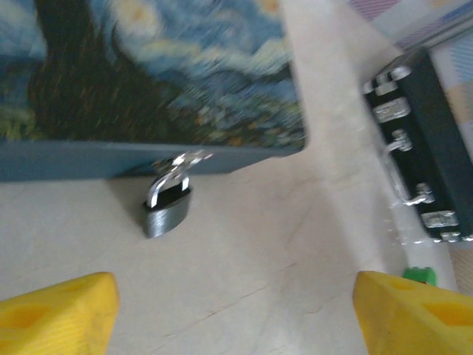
Operator: In the photo, do the fingertips sit to the right or to the left of the blue painted tin located at (148, 74)?
Robot: right
Operator: what side of the padlock located at (167, 211) is the gripper on, horizontally speaking, in this image?
Robot: right
Operator: robot gripper, avoid the blue painted tin located at (148, 74): which vertical image direction?
Robot: down
Operator: If the gripper were moved 180 mm forward, would its fingertips pass beyond the padlock located at (167, 211)? Return a boolean.
Robot: True
